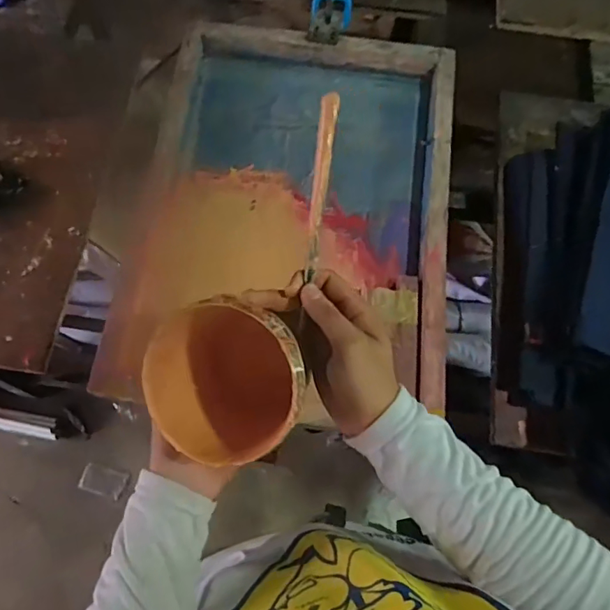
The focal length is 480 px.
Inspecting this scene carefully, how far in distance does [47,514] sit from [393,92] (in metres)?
1.472

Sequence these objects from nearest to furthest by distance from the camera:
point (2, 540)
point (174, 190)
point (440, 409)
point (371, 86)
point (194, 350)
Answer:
point (194, 350) → point (440, 409) → point (174, 190) → point (371, 86) → point (2, 540)

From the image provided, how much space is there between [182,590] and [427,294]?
0.486m

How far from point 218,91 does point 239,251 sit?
1.031 feet

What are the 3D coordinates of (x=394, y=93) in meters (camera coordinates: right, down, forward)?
(0.149, -0.357, 0.864)

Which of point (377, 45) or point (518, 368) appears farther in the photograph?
point (377, 45)

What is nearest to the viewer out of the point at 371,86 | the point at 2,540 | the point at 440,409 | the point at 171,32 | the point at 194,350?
the point at 194,350

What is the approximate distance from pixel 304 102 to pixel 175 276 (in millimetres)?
382

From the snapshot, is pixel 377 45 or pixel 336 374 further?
pixel 377 45

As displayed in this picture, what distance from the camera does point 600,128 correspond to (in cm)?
75.5

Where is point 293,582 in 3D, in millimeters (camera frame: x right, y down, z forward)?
(-10, 230, 379)

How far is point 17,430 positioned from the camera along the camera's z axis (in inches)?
55.97

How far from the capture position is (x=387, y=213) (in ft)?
2.546

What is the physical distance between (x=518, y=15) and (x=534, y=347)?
0.669 metres

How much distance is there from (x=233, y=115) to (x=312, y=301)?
57.7 centimetres

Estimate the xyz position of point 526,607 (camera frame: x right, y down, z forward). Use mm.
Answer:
(158, 217, 339)

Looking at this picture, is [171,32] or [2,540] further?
[2,540]

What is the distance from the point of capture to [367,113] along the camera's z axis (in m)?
0.854

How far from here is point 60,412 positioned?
4.687ft

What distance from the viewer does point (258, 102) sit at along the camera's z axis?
855mm

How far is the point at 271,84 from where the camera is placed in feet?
2.861

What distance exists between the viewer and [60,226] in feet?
2.377

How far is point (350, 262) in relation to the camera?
2.388 ft
